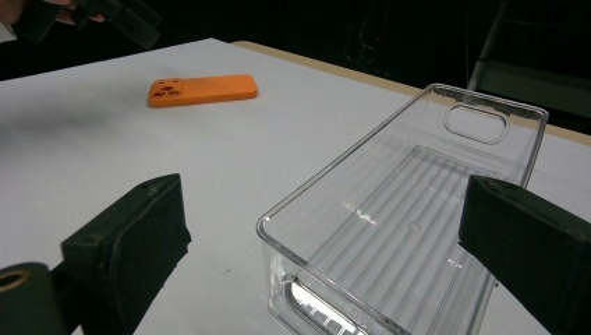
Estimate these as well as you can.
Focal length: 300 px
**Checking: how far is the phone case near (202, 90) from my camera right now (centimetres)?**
43.4 centimetres or so.

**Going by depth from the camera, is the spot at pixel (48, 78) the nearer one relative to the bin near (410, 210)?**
No.

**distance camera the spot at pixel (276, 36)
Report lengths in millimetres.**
1692 millimetres or so.

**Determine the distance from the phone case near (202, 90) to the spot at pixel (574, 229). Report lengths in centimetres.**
Somewhere around 43.6 centimetres.

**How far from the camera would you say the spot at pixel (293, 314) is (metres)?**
Around 0.164 metres.

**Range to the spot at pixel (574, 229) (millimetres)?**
62 millimetres or so.

